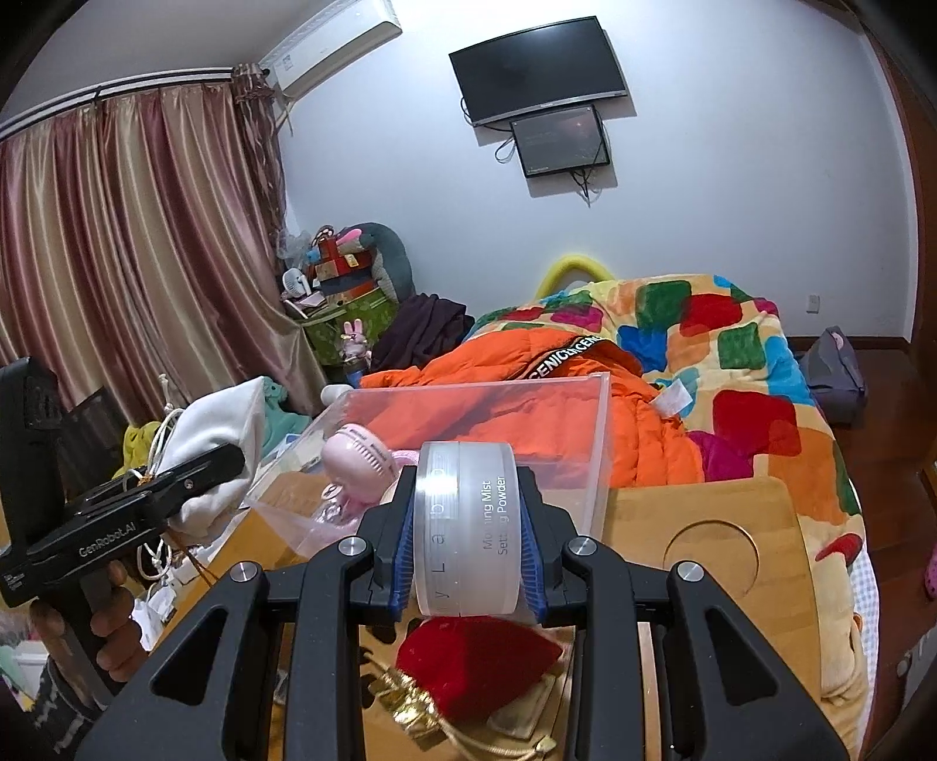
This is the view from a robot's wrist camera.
The pink fan: how wide (millimetres)? Number only. -> 56
Between the red pouch and the powder jar, which is at greater depth? -> red pouch
If I'm looking through this camera, how far away is the pink fan (millimetres)? Number only. -> 245
